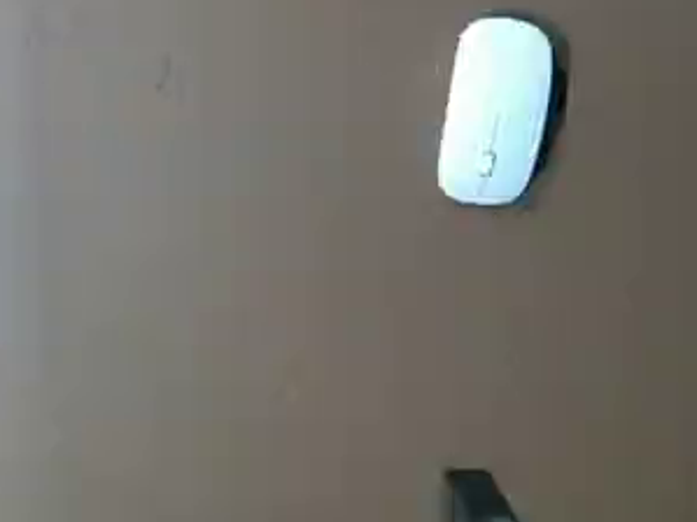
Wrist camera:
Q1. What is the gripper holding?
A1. The gripper does not appear to be holding anything.

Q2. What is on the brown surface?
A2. A white computer mouse is resting on the brown surface.

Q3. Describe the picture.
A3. A white computer mouse lies on a plain brown surface toward the upper right, with a dark object partly visible at the bottom edge.

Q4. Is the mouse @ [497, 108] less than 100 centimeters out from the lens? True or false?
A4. true

